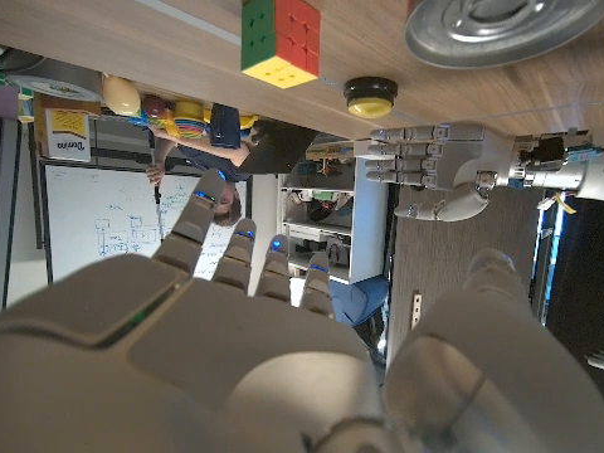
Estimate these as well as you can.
Which has the lower depth value, the spot at pixel (340, 106) or the spot at pixel (415, 29)?
the spot at pixel (415, 29)

Depth reading at the spot at pixel (61, 154)?
77.7 centimetres

How far is the spot at pixel (28, 261) from me, looking through this camera?
175.0 centimetres

Relative to the camera, is the spot at pixel (253, 209) nearer than the spot at pixel (92, 209)? (Y/N)
N

